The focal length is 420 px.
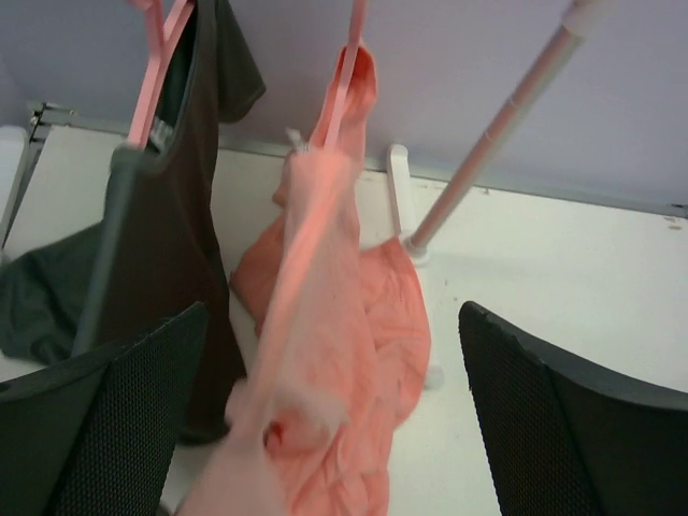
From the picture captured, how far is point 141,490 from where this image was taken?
0.105 meters

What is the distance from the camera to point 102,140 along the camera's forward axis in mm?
568

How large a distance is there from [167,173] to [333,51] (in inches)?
13.11

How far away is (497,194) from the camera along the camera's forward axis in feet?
2.334

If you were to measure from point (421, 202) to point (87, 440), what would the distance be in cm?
61.5

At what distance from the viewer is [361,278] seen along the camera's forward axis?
56.8cm

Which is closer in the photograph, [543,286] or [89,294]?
[89,294]

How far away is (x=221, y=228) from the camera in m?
0.554

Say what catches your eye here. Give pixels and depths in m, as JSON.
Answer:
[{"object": "dark grey shirt", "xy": [172, 237], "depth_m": 0.307}]

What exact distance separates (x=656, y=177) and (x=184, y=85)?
2.674ft

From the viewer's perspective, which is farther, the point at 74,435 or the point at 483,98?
the point at 483,98

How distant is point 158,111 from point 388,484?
1.363 feet

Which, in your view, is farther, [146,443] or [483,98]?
[483,98]

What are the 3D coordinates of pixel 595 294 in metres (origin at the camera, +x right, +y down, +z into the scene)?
(0.392, 0.052, 0.667)

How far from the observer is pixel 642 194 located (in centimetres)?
80.3

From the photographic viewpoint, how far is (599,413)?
6.8 cm

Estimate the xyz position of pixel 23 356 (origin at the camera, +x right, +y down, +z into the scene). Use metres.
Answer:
(-0.337, 0.098, 0.425)

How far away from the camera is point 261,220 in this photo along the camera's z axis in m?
0.574
